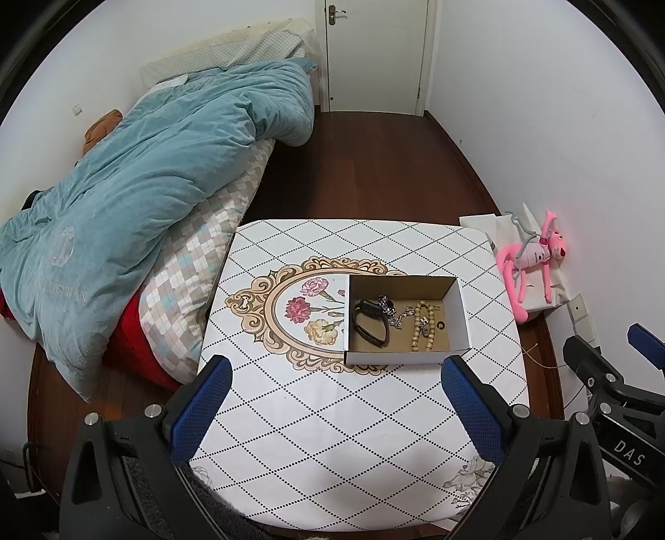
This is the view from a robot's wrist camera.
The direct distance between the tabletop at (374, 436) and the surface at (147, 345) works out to 430 millimeters.
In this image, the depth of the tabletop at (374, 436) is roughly 311 millimeters.
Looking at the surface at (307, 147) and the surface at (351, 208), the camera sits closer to the surface at (351, 208).
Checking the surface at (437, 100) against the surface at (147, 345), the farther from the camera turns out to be the surface at (437, 100).
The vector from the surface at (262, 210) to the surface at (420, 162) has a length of 1020 millimeters.
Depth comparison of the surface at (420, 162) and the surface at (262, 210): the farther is the surface at (420, 162).
